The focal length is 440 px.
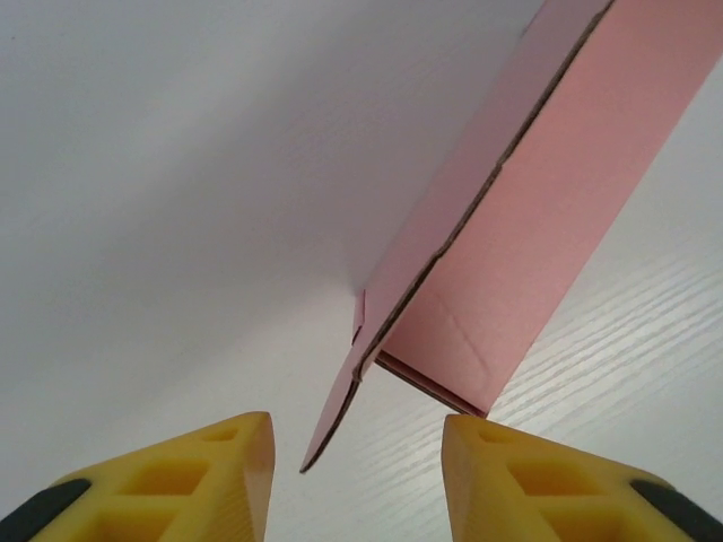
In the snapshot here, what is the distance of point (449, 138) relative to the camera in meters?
0.209

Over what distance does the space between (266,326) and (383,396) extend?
0.067 meters

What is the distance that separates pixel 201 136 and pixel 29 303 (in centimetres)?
12.0

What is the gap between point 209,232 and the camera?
214 millimetres

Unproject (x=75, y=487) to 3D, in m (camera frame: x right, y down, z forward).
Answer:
(-0.040, 0.030, 0.062)

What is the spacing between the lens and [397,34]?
0.678ft

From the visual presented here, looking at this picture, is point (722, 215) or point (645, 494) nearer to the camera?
point (645, 494)

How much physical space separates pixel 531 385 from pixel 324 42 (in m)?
0.192

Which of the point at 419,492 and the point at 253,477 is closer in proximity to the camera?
the point at 253,477

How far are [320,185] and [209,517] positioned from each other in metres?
0.171

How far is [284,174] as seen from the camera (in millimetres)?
211

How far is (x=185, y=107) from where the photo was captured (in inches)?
8.29

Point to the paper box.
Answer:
[542,215]

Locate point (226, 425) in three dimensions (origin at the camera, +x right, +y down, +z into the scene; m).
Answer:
(-0.025, 0.029, 0.083)

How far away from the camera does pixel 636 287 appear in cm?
21.1

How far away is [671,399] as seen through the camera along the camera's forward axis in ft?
0.701

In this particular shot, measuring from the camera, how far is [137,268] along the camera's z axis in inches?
8.49
